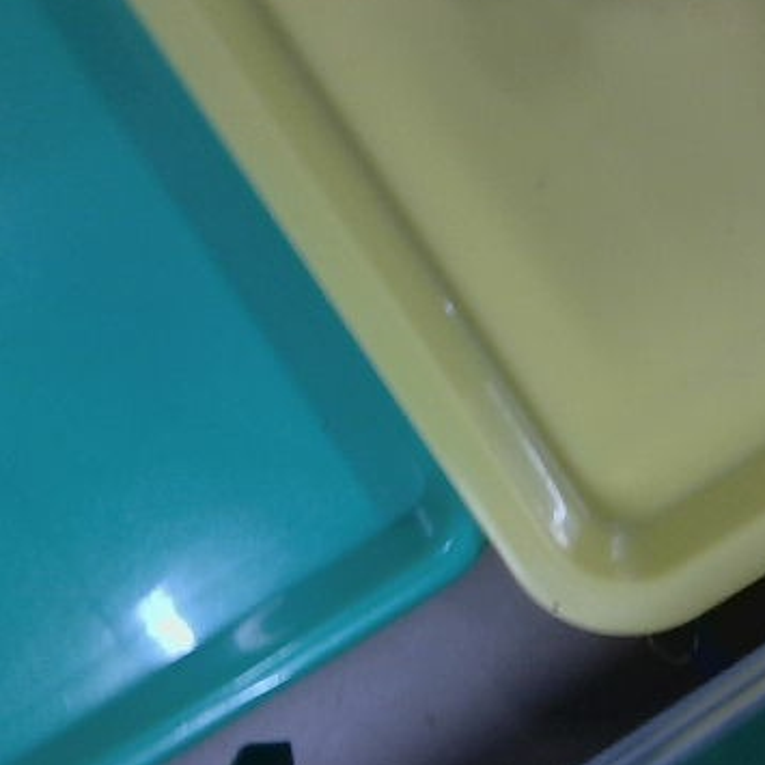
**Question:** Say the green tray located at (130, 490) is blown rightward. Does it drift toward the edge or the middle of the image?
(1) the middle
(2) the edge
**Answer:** (1)

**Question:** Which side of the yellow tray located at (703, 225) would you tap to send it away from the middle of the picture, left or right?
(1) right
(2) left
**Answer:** (2)

